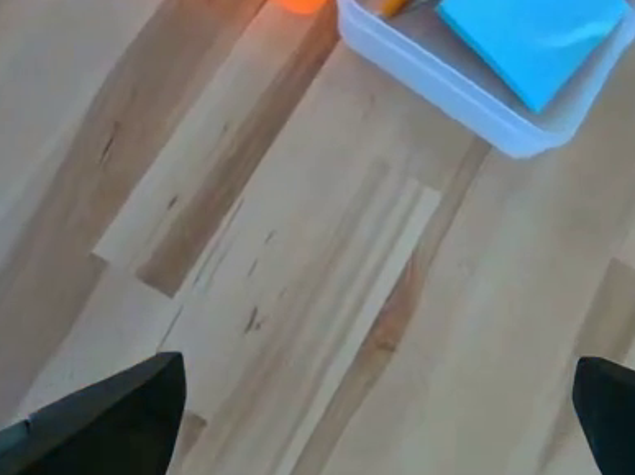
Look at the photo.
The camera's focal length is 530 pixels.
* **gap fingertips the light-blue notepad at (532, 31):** 0.241 metres.
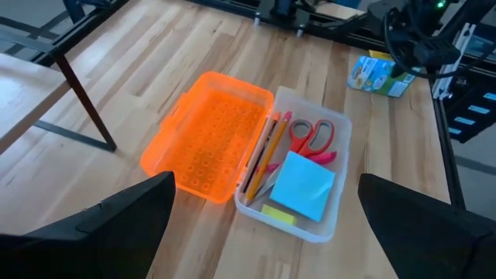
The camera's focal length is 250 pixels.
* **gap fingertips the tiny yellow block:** 0.246 metres.
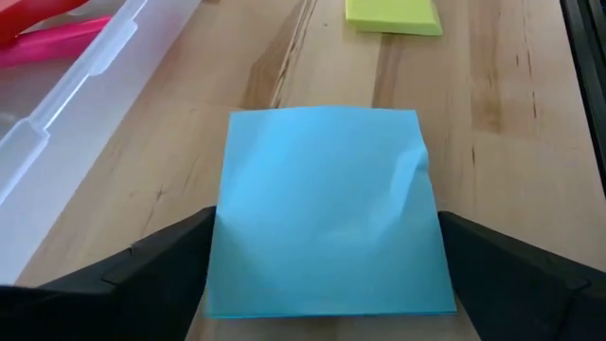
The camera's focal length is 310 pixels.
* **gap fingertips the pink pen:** 0.133 metres.
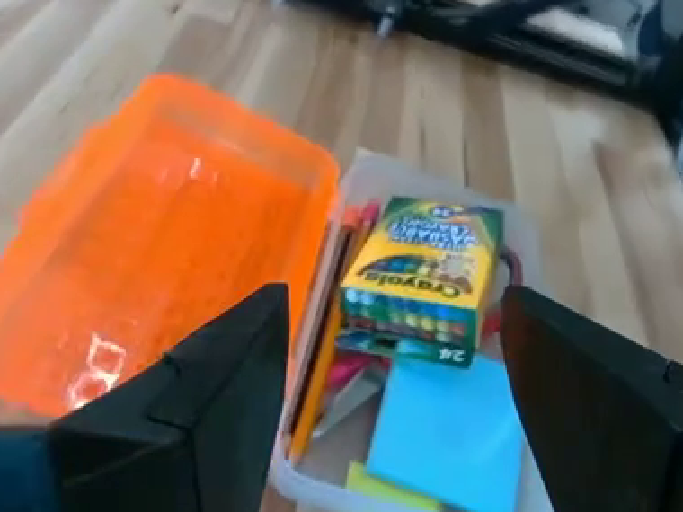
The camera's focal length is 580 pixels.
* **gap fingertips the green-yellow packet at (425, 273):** 0.201 metres.
